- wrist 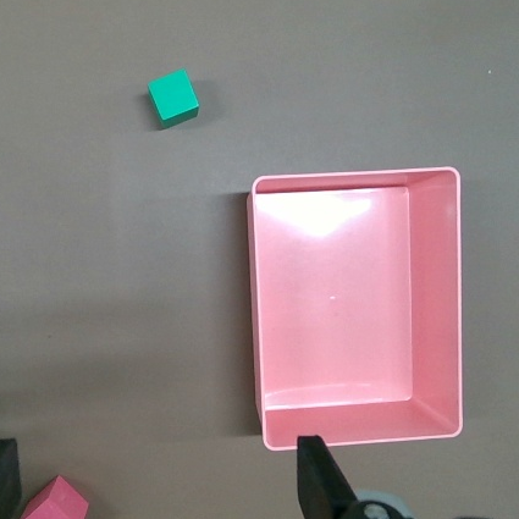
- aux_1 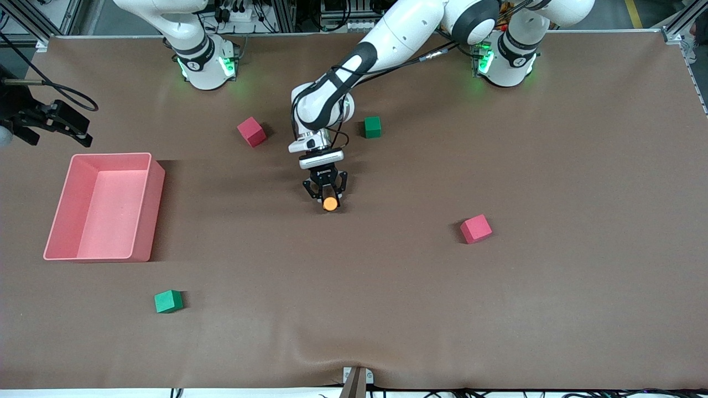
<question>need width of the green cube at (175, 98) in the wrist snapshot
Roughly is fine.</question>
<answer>5 centimetres or so.</answer>
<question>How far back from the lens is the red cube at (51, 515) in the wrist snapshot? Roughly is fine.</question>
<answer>Roughly 60 centimetres.</answer>
